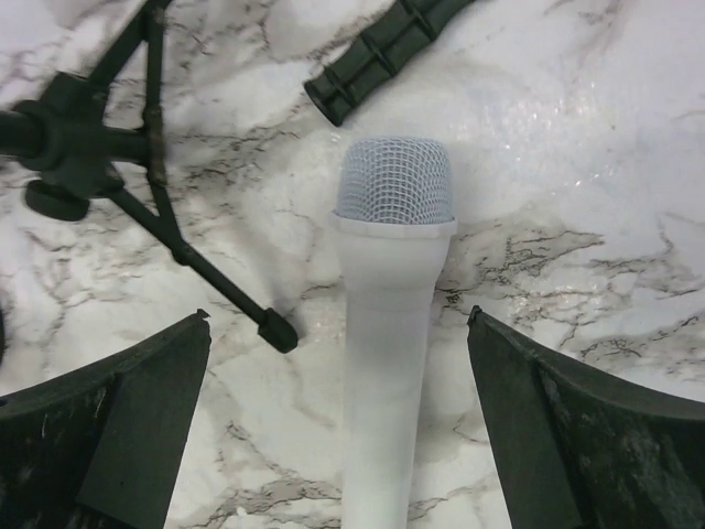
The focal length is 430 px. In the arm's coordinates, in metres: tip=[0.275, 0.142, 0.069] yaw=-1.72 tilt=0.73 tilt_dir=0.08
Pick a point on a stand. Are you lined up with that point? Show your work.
Stand: at (57, 135)
Spot straight below the gripper: (351, 307)
Error right in the image ~ -0.091 m
Error up in the image ~ 0.064 m
Image right, in the arm's axes = (cos(yaw), sin(yaw)) = (cos(-1.72), sin(-1.72)) = (-0.149, -0.989)
Image up, in the arm's axes = (-sin(yaw), cos(yaw)) = (0.989, -0.149)
Move = error right * image right + error up * image up = -0.091 * (-0.149, -0.989) + 0.064 * (0.989, -0.149) = (0.077, 0.080) m
Target = tip + move = (0.275, 0.142) + (0.077, 0.080) = (0.352, 0.222) m
Length of the move = sqrt(0.077**2 + 0.080**2) = 0.111 m
Lined up (within 0.02 m)? 0.111 >= 0.02, so no
